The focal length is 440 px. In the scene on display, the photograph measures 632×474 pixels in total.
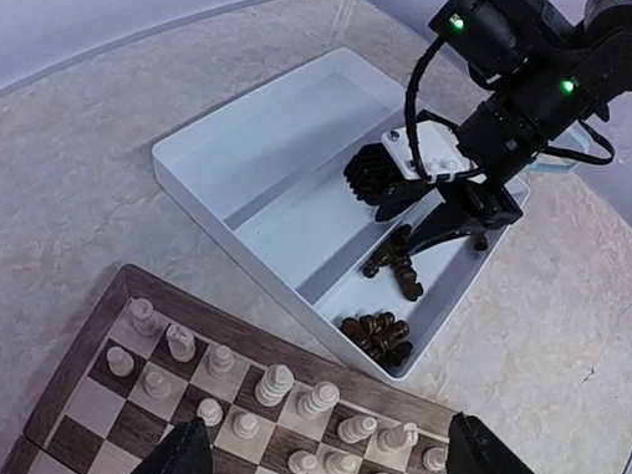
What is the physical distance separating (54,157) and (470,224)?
366mm

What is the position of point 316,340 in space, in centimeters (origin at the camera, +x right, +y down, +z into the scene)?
(0.0, 7.8, 32.6)

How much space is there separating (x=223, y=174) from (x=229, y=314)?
0.142 m

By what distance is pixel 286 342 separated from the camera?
29.6 centimetres

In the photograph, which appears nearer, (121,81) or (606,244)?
(121,81)

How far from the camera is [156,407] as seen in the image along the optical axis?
0.249 metres

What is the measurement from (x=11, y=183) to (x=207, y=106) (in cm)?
20.8

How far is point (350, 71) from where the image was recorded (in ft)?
1.623

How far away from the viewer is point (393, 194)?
0.274 meters

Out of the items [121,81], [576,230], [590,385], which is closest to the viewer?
[590,385]

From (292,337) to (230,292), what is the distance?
0.058 meters

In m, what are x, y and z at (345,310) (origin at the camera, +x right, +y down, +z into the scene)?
(0.023, 0.058, 0.342)

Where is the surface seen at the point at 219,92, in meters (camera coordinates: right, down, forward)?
(-0.102, -0.151, 0.439)

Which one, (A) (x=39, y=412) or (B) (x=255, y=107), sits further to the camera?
(B) (x=255, y=107)

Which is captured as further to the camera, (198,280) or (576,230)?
(576,230)

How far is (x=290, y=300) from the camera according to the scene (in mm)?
317

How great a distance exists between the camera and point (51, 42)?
411 millimetres

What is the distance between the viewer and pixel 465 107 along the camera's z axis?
529 mm

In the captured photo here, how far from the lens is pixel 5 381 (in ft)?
0.815

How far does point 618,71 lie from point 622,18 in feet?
0.116

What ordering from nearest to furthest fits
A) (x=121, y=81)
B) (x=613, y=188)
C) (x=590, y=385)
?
(x=590, y=385)
(x=121, y=81)
(x=613, y=188)

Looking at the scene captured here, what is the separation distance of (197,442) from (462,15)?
0.927 feet

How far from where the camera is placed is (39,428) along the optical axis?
0.723 feet
